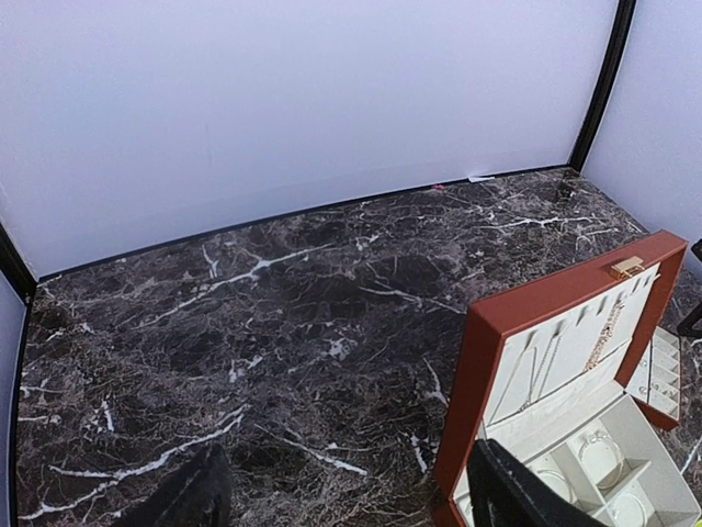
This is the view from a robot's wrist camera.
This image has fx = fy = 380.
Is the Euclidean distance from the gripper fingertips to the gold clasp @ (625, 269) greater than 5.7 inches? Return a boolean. True
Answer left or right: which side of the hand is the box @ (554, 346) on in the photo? right
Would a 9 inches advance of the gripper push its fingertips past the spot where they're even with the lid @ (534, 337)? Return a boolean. True
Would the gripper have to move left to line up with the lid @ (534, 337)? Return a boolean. False
